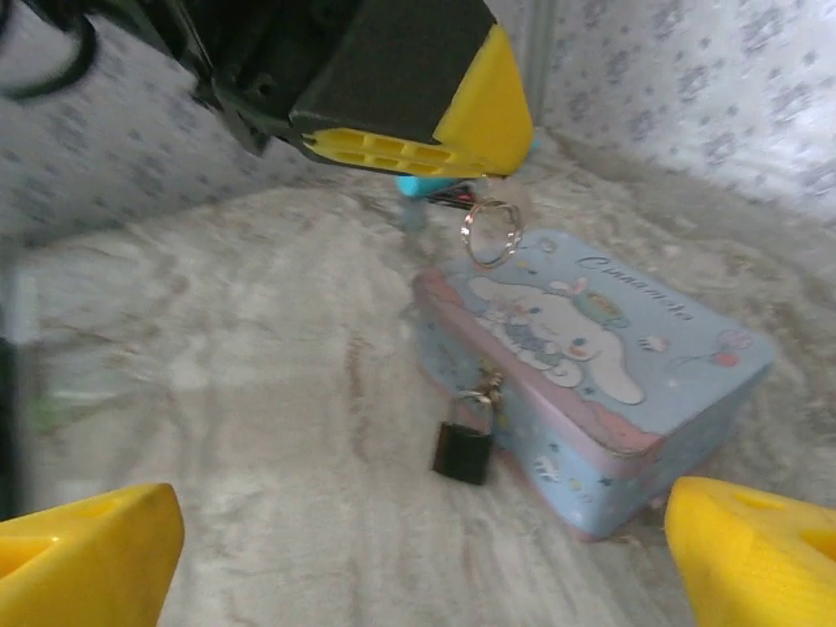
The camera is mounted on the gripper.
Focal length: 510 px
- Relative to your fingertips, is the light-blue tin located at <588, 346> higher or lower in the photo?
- The light-blue tin located at <588, 346> is higher in the photo.
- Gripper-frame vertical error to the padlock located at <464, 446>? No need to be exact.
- Move the gripper 12 centimetres down.
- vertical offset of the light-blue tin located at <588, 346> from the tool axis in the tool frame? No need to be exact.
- You'd move 6 centimetres down.
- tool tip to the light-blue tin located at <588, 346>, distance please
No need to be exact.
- About 20 centimetres.
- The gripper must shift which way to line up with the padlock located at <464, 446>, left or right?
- Right, no doubt.
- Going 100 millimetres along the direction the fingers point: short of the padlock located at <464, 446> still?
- Yes
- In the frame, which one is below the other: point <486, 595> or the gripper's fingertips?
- Point <486, 595> appears below the gripper's fingertips in the frame.
